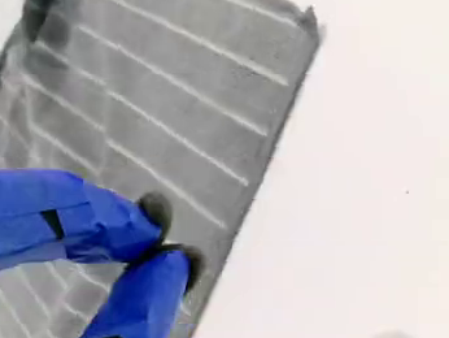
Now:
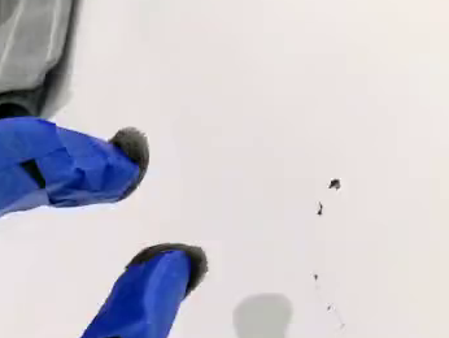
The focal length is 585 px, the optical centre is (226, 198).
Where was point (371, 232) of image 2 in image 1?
out of view
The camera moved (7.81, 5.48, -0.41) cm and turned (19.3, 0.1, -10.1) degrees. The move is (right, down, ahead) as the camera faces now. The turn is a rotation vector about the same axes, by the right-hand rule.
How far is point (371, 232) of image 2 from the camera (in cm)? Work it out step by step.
In image 1: out of view, so can't triangulate
Depth ~ 16.1 cm
